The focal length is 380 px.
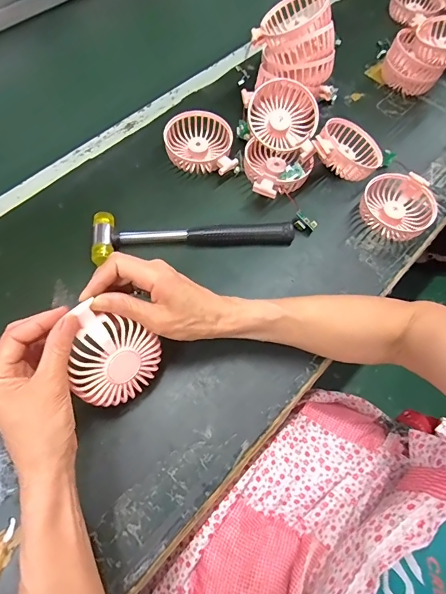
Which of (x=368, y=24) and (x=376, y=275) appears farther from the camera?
(x=368, y=24)

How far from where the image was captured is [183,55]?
1.149 m

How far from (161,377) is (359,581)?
9.26 inches

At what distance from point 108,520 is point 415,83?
0.700m

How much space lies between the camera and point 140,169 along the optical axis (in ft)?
1.651

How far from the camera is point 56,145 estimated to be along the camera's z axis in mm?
1237

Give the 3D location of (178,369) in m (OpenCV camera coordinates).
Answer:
(-0.047, 0.076, 0.408)

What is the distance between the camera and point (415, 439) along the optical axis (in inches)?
14.06

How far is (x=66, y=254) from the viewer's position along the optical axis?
1.496 ft

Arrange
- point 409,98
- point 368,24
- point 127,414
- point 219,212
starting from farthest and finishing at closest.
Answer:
point 368,24 > point 409,98 > point 219,212 > point 127,414

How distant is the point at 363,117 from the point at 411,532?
0.549 m

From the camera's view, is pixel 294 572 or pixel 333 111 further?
pixel 333 111

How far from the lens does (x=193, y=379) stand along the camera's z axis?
40.3 centimetres

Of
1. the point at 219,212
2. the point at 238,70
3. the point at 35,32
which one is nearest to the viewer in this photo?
the point at 219,212

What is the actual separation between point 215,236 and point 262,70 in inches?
9.98

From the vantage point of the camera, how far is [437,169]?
1.775 ft

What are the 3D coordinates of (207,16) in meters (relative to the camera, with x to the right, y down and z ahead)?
(-0.048, -0.837, 1.116)

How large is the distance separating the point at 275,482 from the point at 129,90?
118.0 cm

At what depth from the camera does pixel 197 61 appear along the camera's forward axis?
3.843 ft

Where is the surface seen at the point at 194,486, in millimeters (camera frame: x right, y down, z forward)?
(-27, 175, 362)

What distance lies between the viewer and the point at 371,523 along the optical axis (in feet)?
0.949

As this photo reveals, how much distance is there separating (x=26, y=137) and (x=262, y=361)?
3.854 feet

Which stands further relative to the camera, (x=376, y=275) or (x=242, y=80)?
(x=242, y=80)
